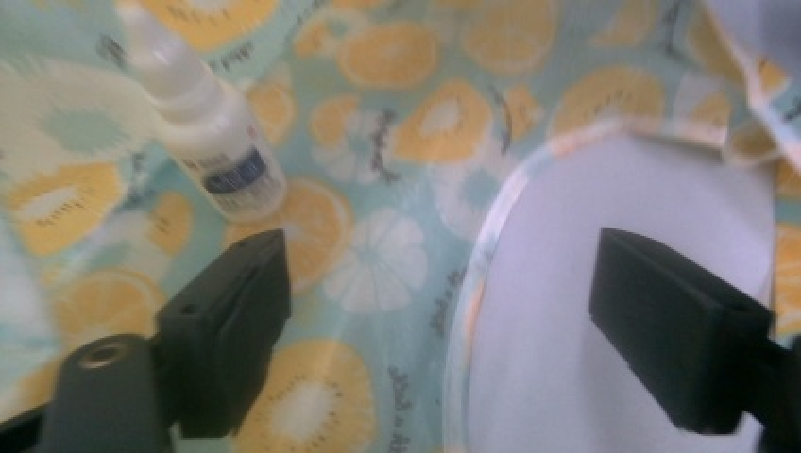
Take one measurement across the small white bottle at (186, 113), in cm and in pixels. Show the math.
Real size ≈ 2.7 cm
Endpoints: (158, 133), (230, 84)
Size in the image = sqrt((230 - 158)^2 + (133 - 84)^2) = 87 px
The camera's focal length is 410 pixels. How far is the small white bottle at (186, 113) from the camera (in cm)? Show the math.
Depth = focal length * real size / size in the image = 410 * 2.7 / 87 = 12.7 cm
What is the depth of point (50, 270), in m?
0.161
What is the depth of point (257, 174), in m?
0.147
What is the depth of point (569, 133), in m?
0.176
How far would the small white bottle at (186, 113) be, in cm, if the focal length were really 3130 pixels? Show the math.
Depth = focal length * real size / size in the image = 3130 * 2.7 / 87 = 97.1 cm
